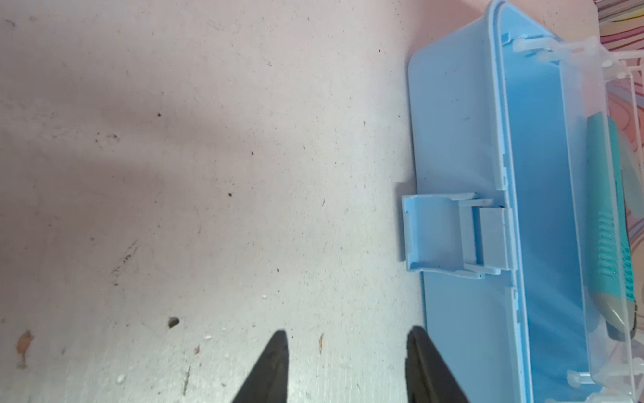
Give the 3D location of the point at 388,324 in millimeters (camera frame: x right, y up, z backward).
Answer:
(44, -74, -217)

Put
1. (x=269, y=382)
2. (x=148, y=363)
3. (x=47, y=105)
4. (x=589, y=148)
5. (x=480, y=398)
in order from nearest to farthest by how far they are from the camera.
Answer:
(x=269, y=382) < (x=47, y=105) < (x=148, y=363) < (x=480, y=398) < (x=589, y=148)

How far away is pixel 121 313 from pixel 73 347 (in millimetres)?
16

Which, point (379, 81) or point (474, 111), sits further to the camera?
point (379, 81)

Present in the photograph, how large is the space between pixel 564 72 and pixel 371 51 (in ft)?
0.498

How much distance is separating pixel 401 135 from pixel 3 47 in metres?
0.202

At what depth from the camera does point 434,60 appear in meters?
0.207

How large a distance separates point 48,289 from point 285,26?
149 millimetres

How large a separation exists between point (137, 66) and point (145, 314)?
94 millimetres

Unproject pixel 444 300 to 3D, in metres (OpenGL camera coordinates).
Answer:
(0.082, -0.060, -0.215)

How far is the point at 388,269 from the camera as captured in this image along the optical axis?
0.218 meters

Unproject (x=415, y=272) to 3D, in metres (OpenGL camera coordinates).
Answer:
(0.068, -0.047, -0.233)

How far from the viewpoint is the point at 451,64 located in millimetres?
196

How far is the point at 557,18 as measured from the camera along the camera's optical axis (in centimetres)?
43.6

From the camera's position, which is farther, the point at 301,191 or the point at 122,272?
the point at 301,191

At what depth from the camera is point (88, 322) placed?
12.9 centimetres

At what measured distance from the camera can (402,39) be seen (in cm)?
23.0

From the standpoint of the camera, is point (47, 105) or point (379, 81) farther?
point (379, 81)

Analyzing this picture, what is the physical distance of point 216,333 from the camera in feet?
0.509

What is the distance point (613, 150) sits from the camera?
0.775 feet

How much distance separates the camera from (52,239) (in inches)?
4.82

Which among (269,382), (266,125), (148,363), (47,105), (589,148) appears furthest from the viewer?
(589,148)

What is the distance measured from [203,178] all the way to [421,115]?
149 mm
